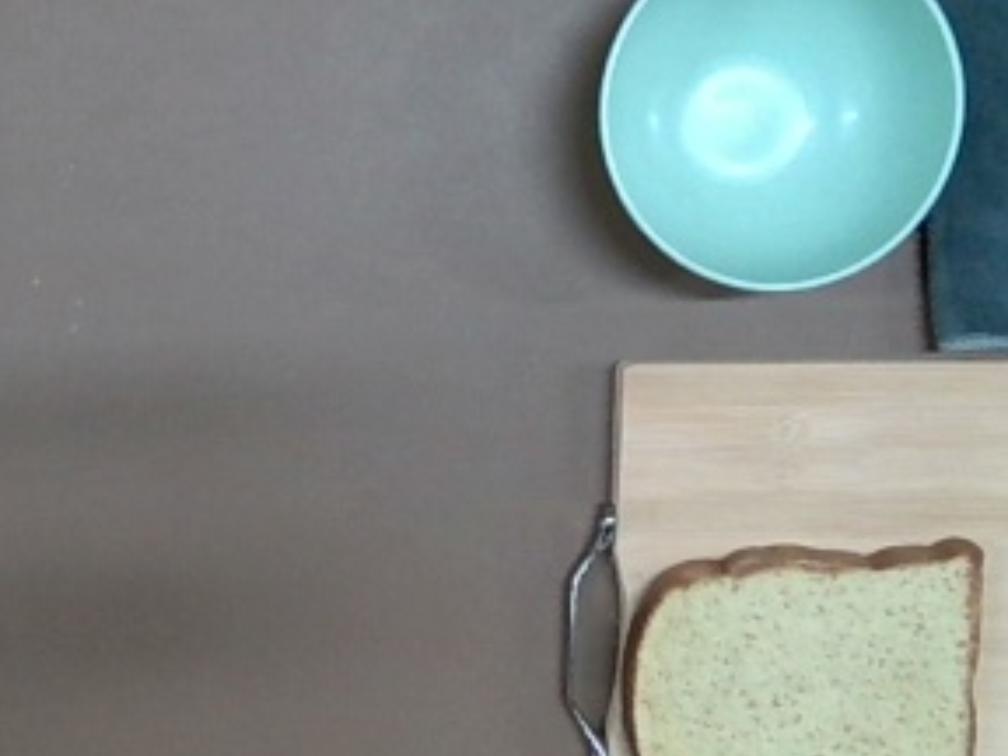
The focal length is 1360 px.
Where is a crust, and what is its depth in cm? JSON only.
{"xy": [953, 547], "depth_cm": 55.1}
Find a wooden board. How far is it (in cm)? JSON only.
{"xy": [922, 449], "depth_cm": 55.2}
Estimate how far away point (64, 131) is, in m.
0.56
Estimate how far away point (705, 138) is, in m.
0.54
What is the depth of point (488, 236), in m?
0.56
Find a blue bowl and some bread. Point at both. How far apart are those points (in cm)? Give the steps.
Blue bowl: at (782, 89), depth ≈ 53.1 cm
Bread: at (799, 677), depth ≈ 55.9 cm
Gap across the image ≈ 23.8 cm
Depth gap = 55.9 - 53.1 = 2.8 cm
Distance = √(gap across the image² + depth gap²) = √(23.8² + 2.8²) = 24.0 cm
